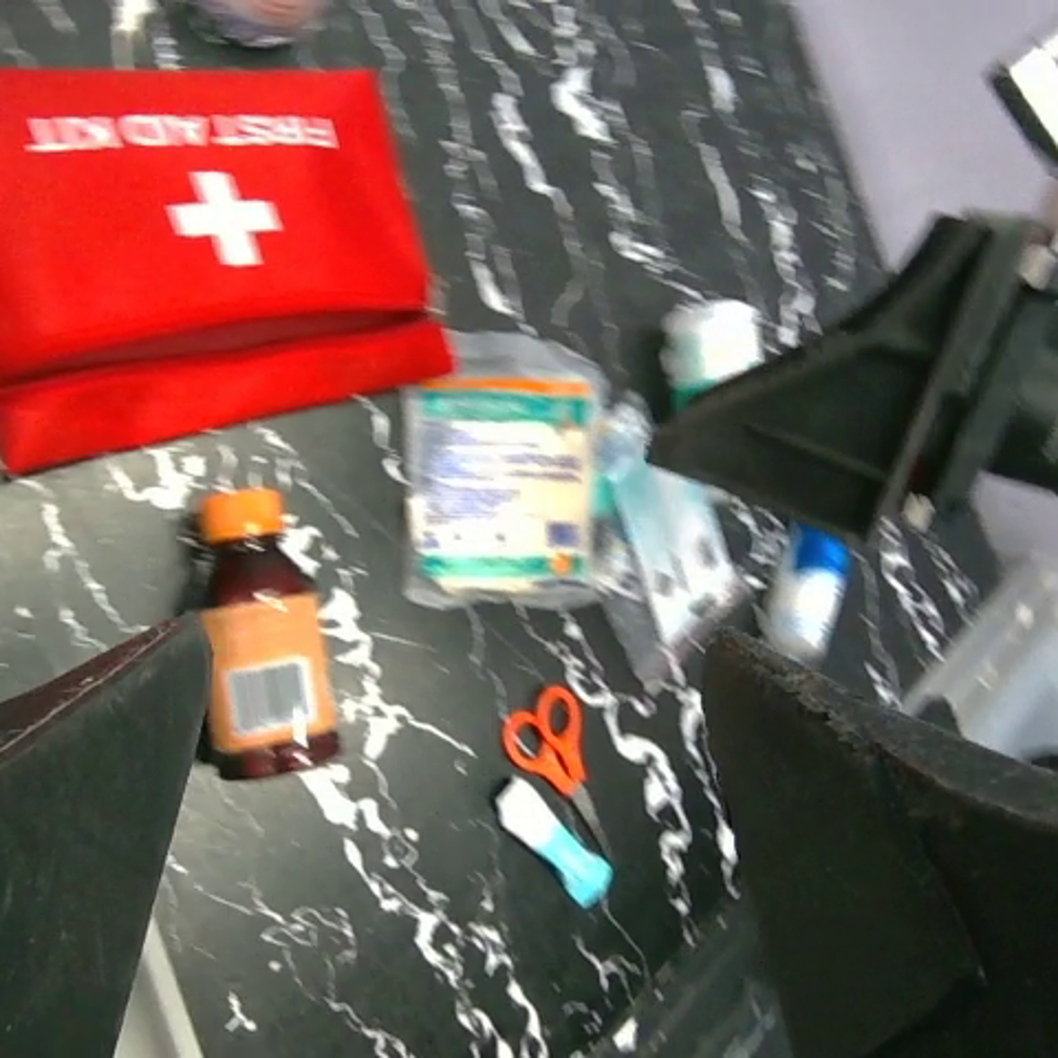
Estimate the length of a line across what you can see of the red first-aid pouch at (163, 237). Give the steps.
Real size ≈ 13.0 cm
Edges: (124, 71), (208, 429)
Size in the image = √((208 − 124)² + (429 − 71)²) = 368 px
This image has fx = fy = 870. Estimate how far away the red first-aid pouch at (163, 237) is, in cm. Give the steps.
Depth = focal length × real size ÷ size in the image = 870 × 13.0 ÷ 368 = 30.7 cm
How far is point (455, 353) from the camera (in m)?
0.391
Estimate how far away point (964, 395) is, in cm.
25.6
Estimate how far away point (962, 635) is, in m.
0.608
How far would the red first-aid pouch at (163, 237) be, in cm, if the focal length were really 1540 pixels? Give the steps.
Depth = focal length × real size ÷ size in the image = 1540 × 13.0 ÷ 368 = 54.4 cm
